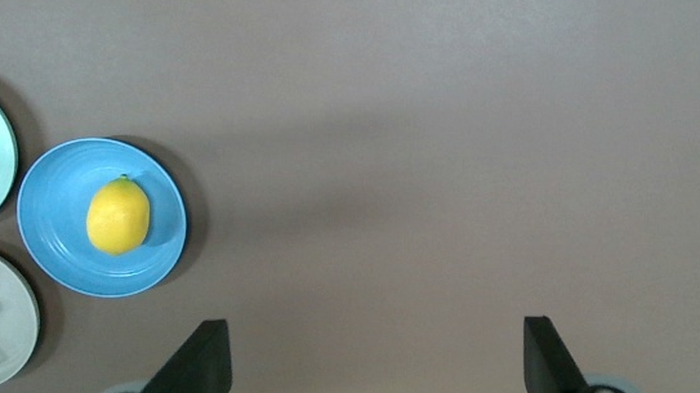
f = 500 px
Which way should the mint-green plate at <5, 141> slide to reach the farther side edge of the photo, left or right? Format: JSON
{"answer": "right"}

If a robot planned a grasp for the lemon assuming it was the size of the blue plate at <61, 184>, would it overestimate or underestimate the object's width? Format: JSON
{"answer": "overestimate"}

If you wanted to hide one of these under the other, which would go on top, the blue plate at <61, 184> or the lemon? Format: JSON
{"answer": "the blue plate"}

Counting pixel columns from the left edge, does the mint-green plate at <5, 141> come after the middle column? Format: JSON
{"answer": "no"}

